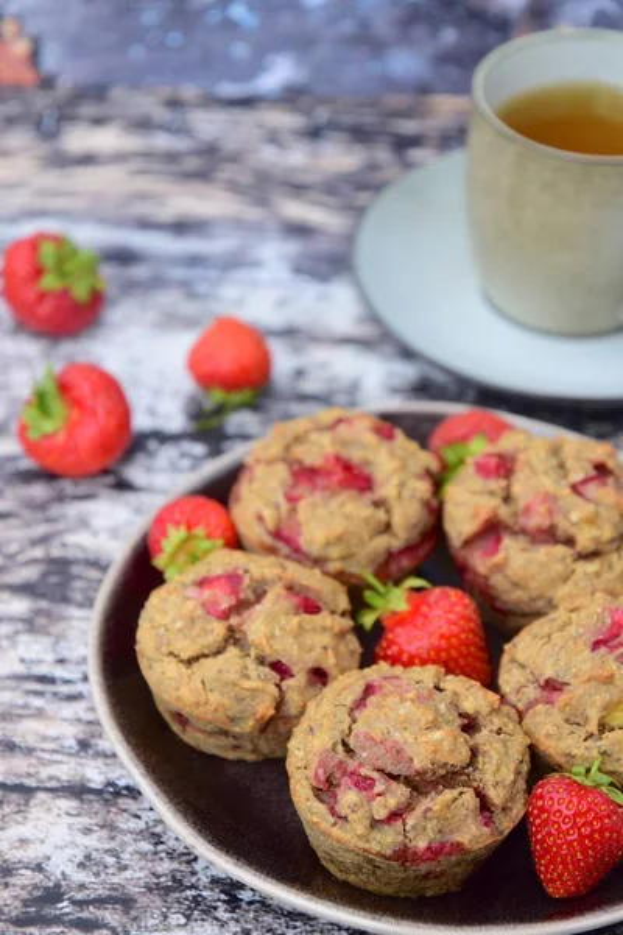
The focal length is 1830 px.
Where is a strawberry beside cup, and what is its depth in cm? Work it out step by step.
Position in the image: (229, 366)
Edge pixels: (217, 424), (237, 318)
Size in pixels = sqrt((237 - 217)**2 + (424 - 318)**2) = 108 px
Physical size ~ 4.1 cm
Distance = focal length * physical size / size in pixels = 1830 * 4.1 / 108 = 69.5 cm
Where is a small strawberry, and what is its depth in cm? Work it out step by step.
Position in the image: (427, 627)
Edge pixels: (363, 596), (489, 658)
Size in pixels = sqrt((489 - 363)**2 + (658 - 596)**2) = 140 px
Physical size ~ 4.3 cm
Distance = focal length * physical size / size in pixels = 1830 * 4.3 / 140 = 56.2 cm
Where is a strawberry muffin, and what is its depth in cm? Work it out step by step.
Position in the image: (408, 779)
Edge pixels: (290, 789), (527, 764)
Size in pixels = sqrt((527 - 290)**2 + (789 - 764)**2) = 238 px
Physical size ~ 6.7 cm
Distance = focal length * physical size / size in pixels = 1830 * 6.7 / 238 = 51.5 cm
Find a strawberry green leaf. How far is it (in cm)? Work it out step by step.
Position in the image: (45, 407)
Edge pixels: (35, 440), (52, 370)
Size in pixels = sqrt((52 - 35)**2 + (440 - 370)**2) = 72 px
Physical size ~ 2.6 cm
Distance = focal length * physical size / size in pixels = 1830 * 2.6 / 72 = 66.1 cm
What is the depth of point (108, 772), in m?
0.59
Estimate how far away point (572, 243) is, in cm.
65.3
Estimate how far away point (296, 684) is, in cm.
54.4
